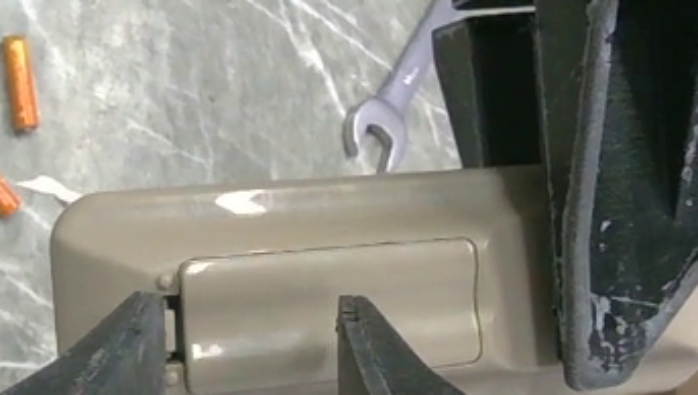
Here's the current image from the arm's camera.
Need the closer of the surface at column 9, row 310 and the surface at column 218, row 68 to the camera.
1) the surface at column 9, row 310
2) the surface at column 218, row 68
1
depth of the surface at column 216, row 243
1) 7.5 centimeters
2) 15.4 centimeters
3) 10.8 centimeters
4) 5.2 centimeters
2
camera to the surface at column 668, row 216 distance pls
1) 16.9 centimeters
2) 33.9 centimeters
1
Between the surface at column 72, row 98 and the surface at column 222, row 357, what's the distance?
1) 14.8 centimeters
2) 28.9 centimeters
2
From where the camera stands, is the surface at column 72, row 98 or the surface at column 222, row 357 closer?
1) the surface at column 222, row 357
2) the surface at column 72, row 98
1
